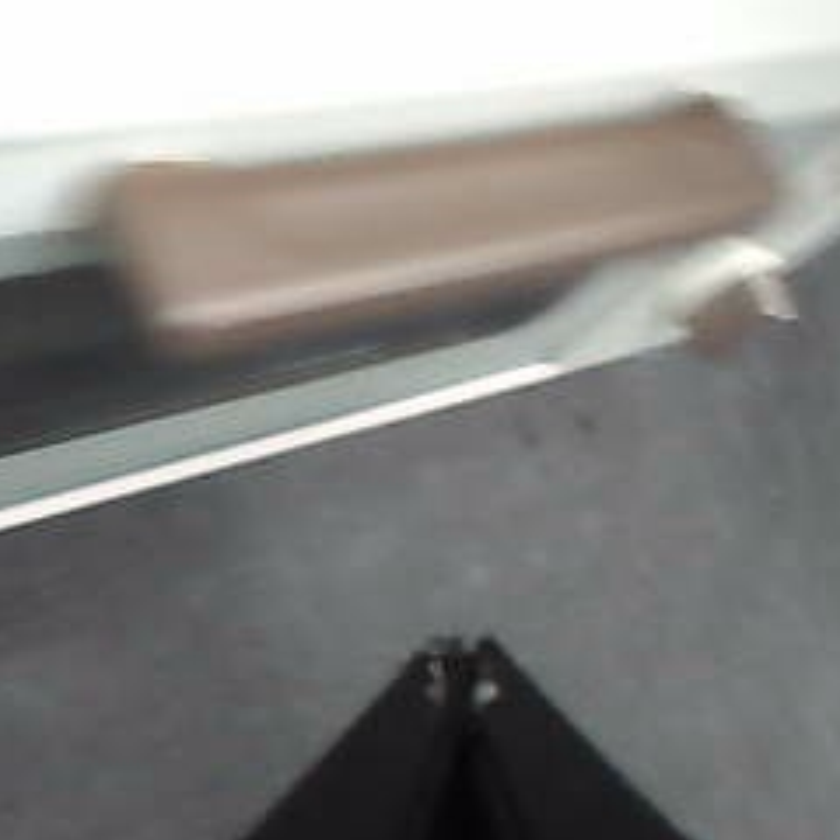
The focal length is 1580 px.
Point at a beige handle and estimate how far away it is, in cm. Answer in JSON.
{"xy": [243, 257], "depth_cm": 20.9}
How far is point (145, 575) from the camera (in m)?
0.394
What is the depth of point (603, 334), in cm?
44.5
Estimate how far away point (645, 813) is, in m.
0.099
